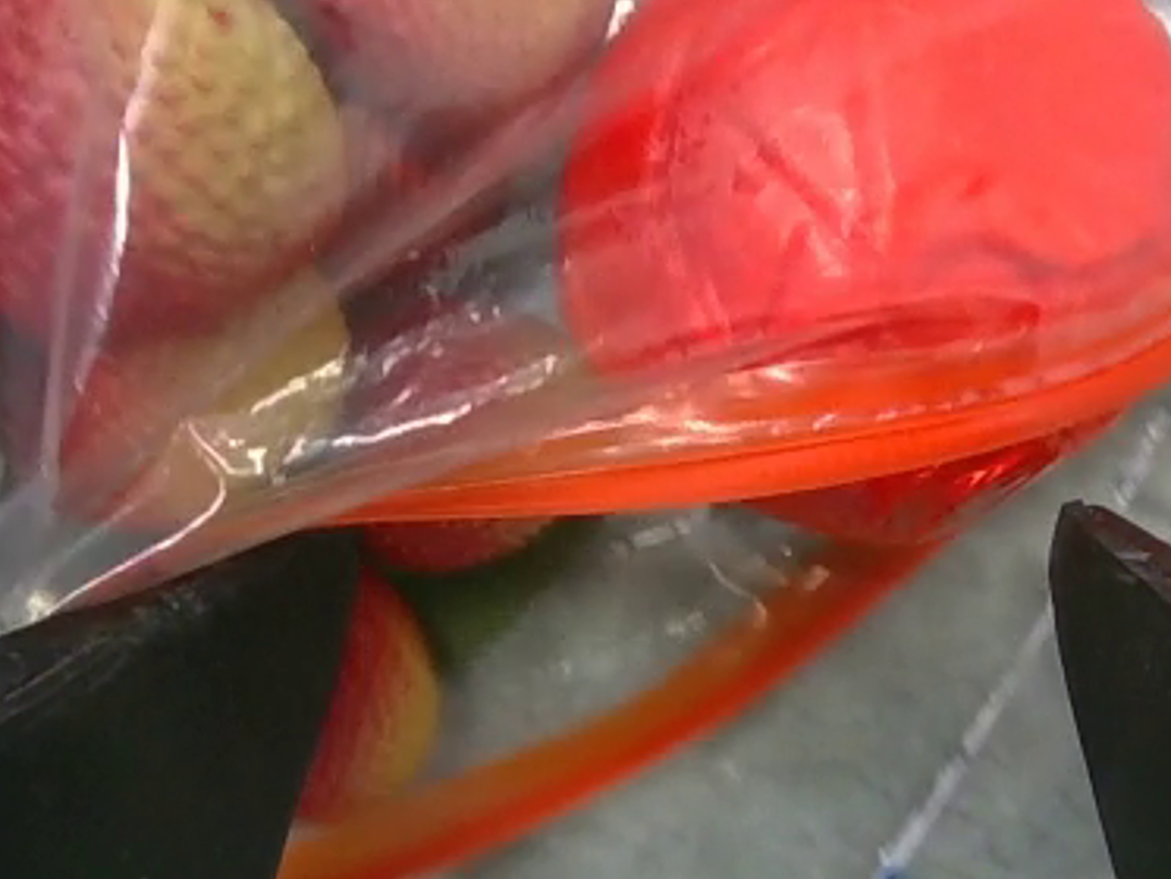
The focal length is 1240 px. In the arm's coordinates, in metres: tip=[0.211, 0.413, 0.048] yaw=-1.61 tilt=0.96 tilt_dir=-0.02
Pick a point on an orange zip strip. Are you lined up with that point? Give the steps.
Orange zip strip: at (613, 469)
Where the gripper would land, going straight down: (714, 527)
Gap right in the image ≈ -0.006 m
Gap up in the image ≈ 0.008 m
Image right, in the arm's axes = (cos(yaw), sin(yaw)) = (cos(-1.61), sin(-1.61)) = (-0.039, -0.999)
Image up, in the arm's axes = (-sin(yaw), cos(yaw)) = (0.999, -0.039)
Move = gap right · image right + gap up · image up = -0.006 · (-0.039, -0.999) + 0.008 · (0.999, -0.039) = (0.008, 0.006) m
Target = tip + move = (0.211, 0.413) + (0.008, 0.006) = (0.219, 0.419) m
Length of the move = √(0.008² + 0.006²) = 0.010 m
Lined up (within 0.02 m)? 0.010 < 0.02, so yes
